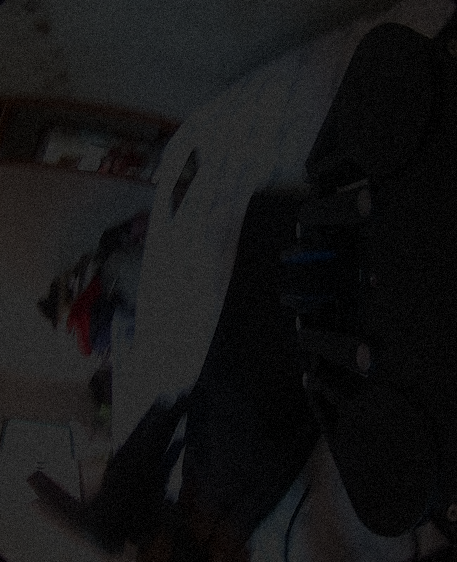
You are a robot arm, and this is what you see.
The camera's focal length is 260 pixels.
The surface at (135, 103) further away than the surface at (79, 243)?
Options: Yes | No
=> No
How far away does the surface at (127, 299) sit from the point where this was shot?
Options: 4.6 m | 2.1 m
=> 2.1 m
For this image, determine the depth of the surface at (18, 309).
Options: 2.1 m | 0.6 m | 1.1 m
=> 2.1 m
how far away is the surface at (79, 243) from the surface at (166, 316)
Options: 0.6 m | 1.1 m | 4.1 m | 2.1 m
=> 2.1 m
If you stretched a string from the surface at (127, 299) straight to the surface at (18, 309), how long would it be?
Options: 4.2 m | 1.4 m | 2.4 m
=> 1.4 m
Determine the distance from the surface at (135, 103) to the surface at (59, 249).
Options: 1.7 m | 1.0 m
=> 1.7 m
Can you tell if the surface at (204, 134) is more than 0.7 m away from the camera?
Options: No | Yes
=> No
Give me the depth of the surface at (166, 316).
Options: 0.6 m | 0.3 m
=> 0.6 m
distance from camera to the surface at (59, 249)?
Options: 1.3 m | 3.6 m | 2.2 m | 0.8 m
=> 2.2 m
